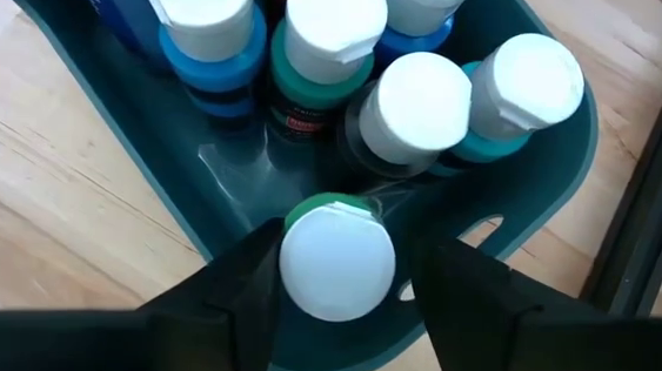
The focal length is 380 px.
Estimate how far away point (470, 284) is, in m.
0.071
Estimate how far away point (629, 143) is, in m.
0.226
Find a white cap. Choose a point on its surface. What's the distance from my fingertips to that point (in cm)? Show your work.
Where the fingertips would meet: at (349, 234), depth ≈ 10.9 cm
White cap: at (336, 8), depth ≈ 10.0 cm
Ahead = object depth - fingertip depth = 10.0 - 10.9 = -0.9 cm
Right of the fingertips ≈ -0.4 cm
Down from the fingertips ≈ -6.1 cm
Total distance = sqrt(ahead^2 + right^2 + down^2) = sqrt((-0.9)^2 + (-0.4)^2 + (-6.1)^2) = 6.2 cm
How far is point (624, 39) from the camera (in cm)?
23.9
